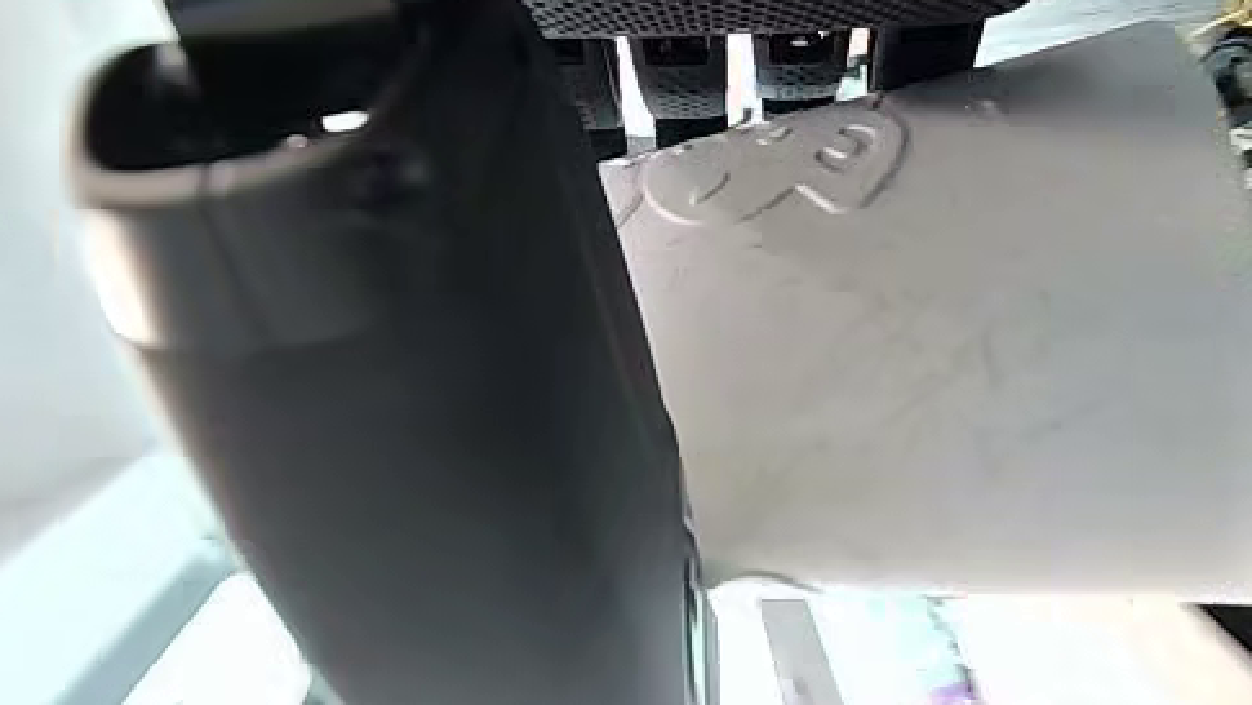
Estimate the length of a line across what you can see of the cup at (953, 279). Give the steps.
Real size ≈ 6.4 cm
Opposite edges: (906, 92), (1033, 592)
Apparent size = sqrt((1033 - 906)^2 + (592 - 92)^2) = 516 px
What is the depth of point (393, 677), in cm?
6.1
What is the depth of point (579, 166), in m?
0.066
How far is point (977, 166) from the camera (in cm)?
9.2
